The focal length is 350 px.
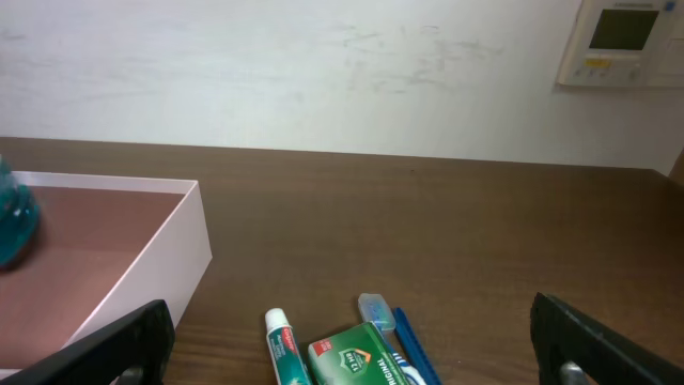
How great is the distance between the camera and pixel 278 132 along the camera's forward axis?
0.618 m

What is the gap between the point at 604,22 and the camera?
0.504 m

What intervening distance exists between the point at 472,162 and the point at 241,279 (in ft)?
1.519

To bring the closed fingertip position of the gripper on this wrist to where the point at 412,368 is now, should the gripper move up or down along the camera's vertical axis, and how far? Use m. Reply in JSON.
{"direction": "down", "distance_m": 0.095}

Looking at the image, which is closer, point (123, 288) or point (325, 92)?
point (123, 288)

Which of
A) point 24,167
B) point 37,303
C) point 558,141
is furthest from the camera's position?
point 558,141

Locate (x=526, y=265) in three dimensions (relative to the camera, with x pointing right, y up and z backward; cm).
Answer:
(20.7, -8.2, -38.1)

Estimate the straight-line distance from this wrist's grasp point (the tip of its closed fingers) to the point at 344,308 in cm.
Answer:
23.5

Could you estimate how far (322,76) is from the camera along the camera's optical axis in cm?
56.6

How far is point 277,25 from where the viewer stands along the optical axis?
528 mm

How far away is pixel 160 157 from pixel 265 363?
0.447 metres

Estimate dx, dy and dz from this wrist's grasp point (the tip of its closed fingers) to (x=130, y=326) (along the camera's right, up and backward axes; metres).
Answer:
(-0.046, 0.005, 0.019)

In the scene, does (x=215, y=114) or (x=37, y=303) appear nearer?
(x=37, y=303)

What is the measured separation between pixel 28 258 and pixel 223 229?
0.195 metres

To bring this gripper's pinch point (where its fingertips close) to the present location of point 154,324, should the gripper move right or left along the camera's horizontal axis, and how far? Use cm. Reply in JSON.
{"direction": "left", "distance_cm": 4.4}

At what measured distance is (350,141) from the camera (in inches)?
24.57

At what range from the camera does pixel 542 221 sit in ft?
1.517

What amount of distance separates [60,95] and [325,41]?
18.53 inches

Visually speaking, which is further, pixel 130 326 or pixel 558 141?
pixel 558 141

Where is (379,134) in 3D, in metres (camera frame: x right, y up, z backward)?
(0.073, 0.101, -0.615)

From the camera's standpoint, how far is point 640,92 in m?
0.564

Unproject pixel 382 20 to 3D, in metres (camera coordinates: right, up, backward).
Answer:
(0.065, 0.257, -0.521)

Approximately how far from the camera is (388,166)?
59.6 cm

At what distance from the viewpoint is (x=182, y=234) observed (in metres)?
0.305

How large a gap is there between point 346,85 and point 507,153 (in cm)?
31.5

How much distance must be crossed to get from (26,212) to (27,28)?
0.405 m

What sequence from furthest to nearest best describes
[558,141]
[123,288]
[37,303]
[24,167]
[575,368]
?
[558,141]
[24,167]
[37,303]
[123,288]
[575,368]
